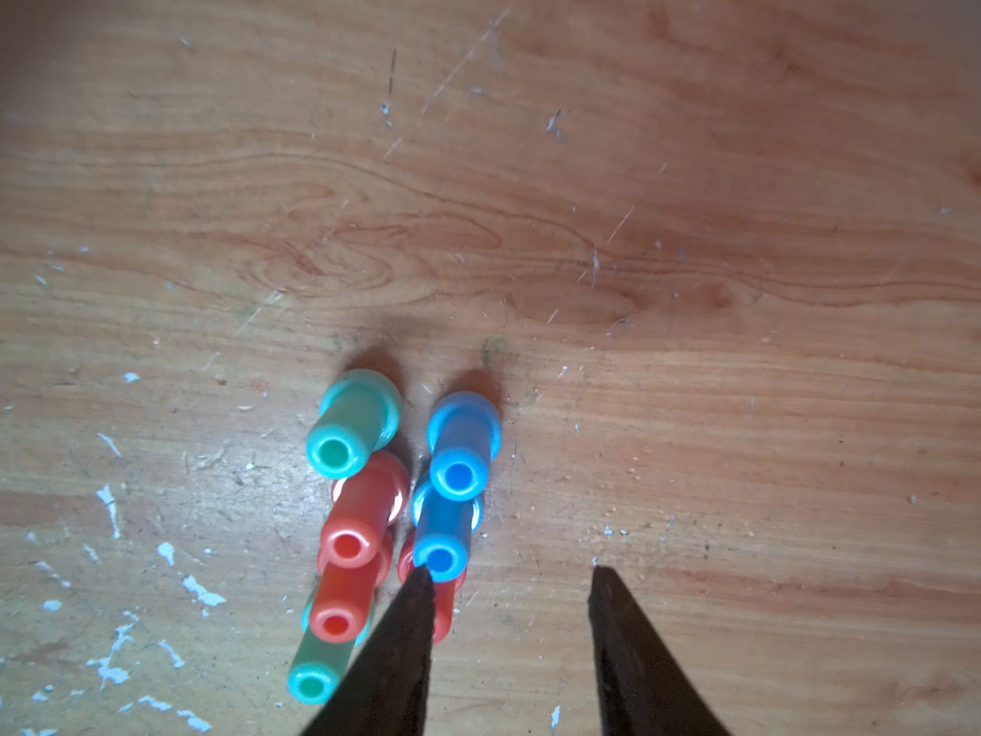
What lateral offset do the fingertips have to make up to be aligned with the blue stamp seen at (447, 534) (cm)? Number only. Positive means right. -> -2.2
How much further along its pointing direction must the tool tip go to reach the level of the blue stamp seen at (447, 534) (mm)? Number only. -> 27
